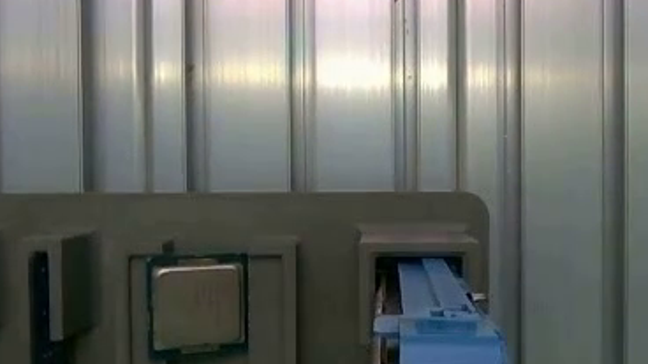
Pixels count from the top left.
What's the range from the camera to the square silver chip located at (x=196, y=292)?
25.2 cm
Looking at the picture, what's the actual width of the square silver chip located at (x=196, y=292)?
3.1 cm
